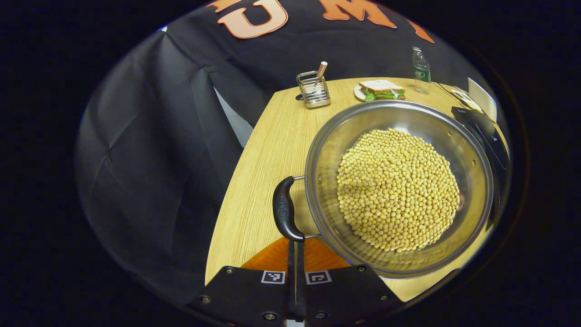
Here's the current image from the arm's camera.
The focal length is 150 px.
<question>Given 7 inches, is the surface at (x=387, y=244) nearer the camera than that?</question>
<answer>yes</answer>
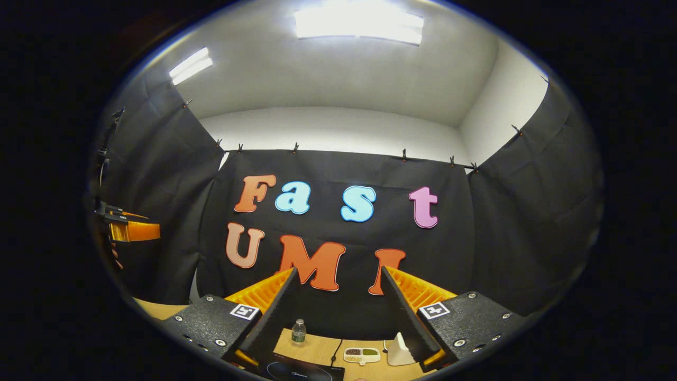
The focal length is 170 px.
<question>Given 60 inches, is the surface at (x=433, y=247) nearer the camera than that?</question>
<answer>yes</answer>
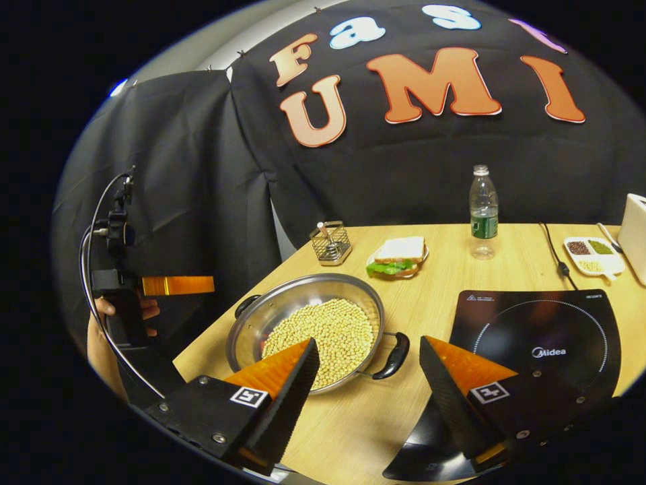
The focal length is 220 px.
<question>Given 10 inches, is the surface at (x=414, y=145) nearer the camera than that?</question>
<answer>no</answer>
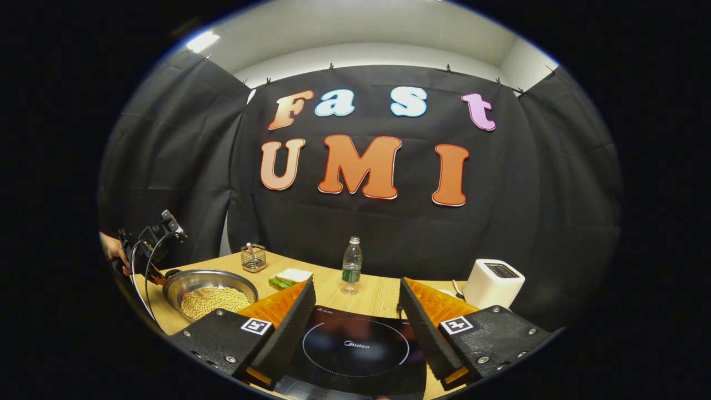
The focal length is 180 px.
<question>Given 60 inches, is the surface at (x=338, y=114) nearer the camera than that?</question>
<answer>yes</answer>
